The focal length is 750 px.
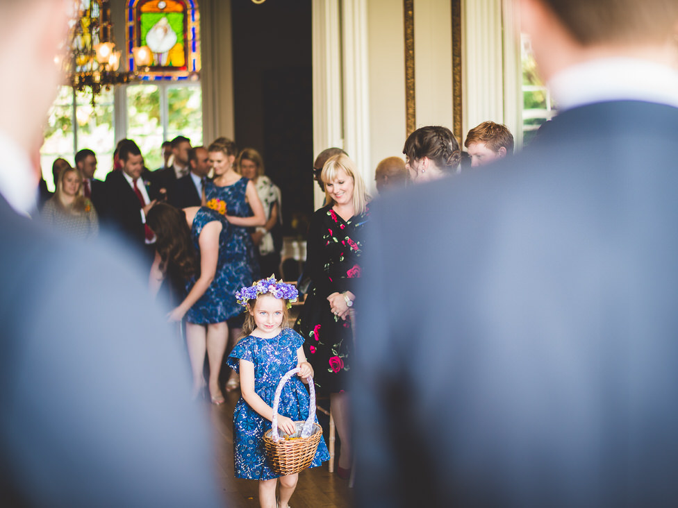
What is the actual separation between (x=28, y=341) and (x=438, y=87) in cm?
631

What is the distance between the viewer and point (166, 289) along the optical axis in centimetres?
572

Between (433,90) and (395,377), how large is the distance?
6.03 meters

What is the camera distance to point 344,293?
390 cm

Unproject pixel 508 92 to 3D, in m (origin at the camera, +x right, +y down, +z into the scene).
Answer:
(1.50, -1.43, 6.59)

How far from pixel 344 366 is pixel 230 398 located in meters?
2.30

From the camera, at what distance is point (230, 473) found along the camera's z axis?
4.21m

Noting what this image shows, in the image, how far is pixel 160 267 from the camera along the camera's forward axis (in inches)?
222

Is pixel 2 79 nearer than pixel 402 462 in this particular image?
Yes

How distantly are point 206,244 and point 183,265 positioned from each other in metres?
0.24

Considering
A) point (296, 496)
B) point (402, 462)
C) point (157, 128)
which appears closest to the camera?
point (402, 462)

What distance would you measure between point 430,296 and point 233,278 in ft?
16.3

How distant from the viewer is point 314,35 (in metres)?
6.73

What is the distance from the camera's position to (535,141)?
2.58 ft

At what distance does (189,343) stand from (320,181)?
1.80 m

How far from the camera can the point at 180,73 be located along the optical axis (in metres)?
15.4

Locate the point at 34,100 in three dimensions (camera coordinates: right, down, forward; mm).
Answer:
(-275, -139, 679)

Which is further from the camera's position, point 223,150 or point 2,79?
point 223,150

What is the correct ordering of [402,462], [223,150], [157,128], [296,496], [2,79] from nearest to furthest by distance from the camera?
[2,79], [402,462], [296,496], [223,150], [157,128]

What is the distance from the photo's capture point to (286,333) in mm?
3465

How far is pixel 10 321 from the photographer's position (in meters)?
0.60

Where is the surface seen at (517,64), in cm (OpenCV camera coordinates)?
(161, -171, 668)

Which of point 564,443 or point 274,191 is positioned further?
point 274,191
